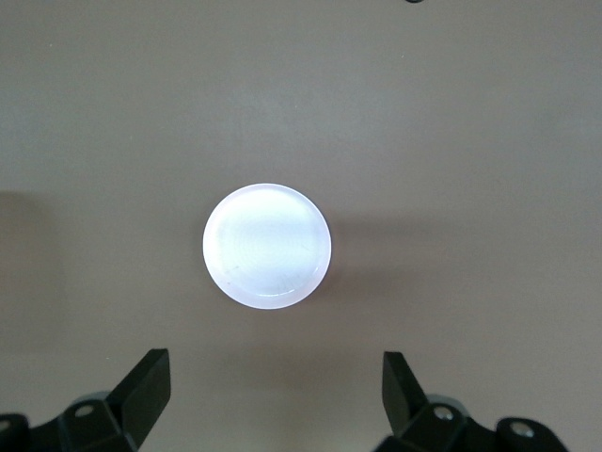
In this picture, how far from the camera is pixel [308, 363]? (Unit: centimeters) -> 56.8cm
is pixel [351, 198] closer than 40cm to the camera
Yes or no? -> No
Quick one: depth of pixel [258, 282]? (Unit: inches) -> 21.5in
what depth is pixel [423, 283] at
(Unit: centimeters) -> 54.3cm
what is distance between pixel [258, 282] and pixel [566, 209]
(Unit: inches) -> 18.2in
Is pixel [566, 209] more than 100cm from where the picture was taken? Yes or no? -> No
